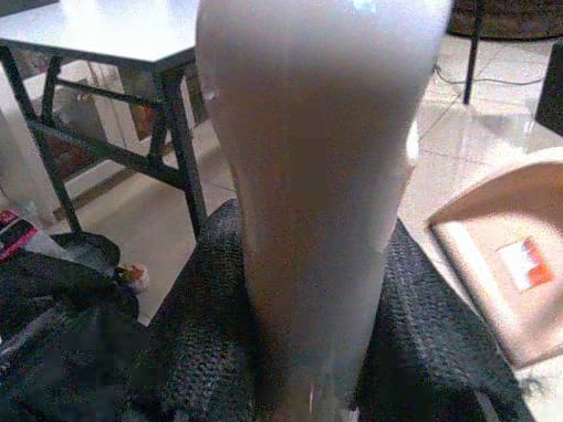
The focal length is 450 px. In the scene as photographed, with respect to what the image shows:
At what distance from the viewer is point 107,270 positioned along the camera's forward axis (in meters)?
1.00

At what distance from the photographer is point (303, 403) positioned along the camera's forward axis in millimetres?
70

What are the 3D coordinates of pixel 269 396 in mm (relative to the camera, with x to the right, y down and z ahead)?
(-2, 29, 72)

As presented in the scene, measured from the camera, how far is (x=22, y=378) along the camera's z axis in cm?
74.2

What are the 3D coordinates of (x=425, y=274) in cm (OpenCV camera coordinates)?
(2.1, 0.9, 6.7)

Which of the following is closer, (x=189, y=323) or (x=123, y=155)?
(x=189, y=323)

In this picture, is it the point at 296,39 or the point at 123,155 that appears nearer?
the point at 296,39

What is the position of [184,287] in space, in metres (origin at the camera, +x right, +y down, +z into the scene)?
(-0.015, 0.012, 0.068)

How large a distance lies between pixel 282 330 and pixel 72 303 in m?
0.90

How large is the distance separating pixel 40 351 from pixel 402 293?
872 millimetres

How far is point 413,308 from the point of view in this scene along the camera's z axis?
0.06m

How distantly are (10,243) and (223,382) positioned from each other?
0.96m

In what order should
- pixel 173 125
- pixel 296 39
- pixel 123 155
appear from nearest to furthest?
pixel 296 39 < pixel 173 125 < pixel 123 155

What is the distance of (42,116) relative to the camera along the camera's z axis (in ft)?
3.27

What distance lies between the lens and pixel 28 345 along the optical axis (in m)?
0.78

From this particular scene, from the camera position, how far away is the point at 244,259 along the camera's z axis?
0.208ft

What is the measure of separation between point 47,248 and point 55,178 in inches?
12.19

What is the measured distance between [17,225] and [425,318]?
962 mm

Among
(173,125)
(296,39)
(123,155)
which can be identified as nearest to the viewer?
(296,39)

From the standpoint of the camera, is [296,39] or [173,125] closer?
[296,39]

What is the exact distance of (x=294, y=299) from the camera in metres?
0.06

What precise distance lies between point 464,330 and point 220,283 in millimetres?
33

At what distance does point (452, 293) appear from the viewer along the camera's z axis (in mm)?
66
